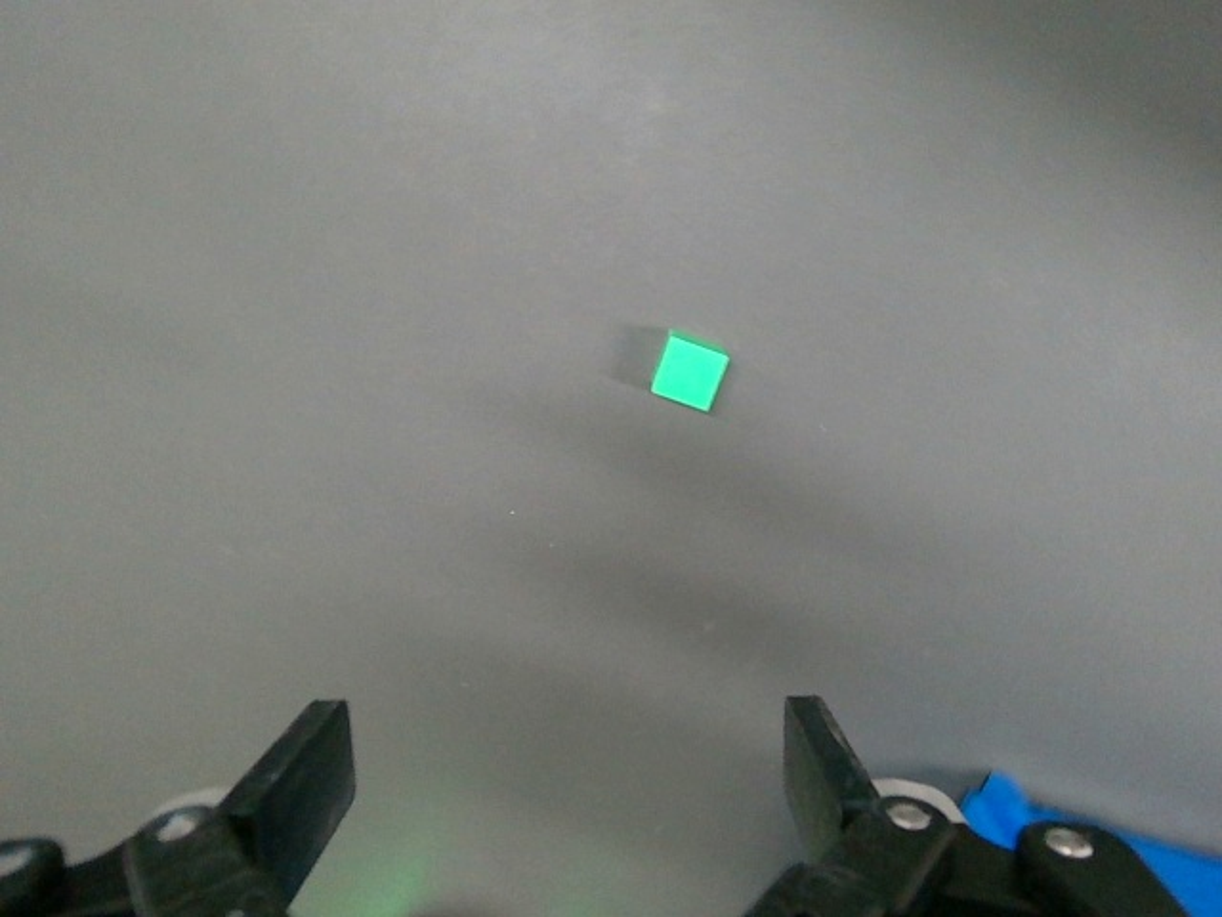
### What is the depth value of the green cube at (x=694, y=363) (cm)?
44.1 centimetres

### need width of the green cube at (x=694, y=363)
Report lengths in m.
0.039 metres

